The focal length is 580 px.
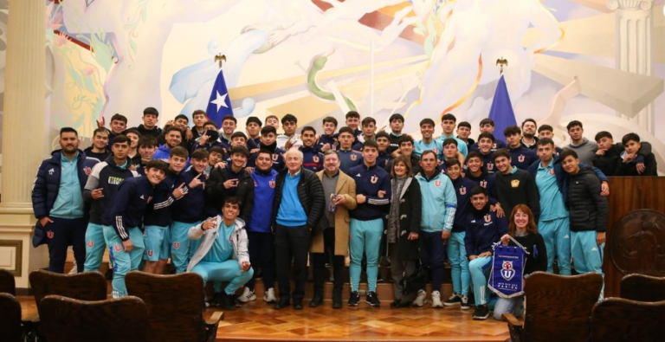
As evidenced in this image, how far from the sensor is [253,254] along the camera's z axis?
564 cm

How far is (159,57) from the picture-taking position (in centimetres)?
909

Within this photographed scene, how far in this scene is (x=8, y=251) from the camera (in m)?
6.02

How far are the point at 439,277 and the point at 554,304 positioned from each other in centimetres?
218

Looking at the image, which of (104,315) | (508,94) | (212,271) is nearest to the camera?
(104,315)

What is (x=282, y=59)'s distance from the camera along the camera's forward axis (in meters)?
8.95

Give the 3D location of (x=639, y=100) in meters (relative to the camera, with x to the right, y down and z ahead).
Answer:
(4.45, -1.02, 8.45)

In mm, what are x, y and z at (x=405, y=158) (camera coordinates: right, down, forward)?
(715, -127, 5691)

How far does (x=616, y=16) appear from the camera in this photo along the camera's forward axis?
854 centimetres

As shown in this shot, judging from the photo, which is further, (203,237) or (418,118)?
(418,118)

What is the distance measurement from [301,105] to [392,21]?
1885mm

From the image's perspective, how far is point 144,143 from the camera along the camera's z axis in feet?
18.4

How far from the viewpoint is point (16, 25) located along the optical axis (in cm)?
627

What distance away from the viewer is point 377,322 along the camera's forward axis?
16.2ft

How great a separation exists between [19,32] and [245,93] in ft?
11.1

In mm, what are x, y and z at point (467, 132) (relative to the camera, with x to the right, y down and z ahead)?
(1598, -463, 6914)

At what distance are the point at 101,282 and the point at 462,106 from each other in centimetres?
654

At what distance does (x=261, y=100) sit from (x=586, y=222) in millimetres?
5197

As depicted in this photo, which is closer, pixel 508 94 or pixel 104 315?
pixel 104 315

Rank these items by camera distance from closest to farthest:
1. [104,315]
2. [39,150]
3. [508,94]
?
[104,315], [39,150], [508,94]

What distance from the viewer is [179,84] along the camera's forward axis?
908 cm

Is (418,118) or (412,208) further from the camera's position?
(418,118)

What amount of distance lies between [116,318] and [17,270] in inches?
165
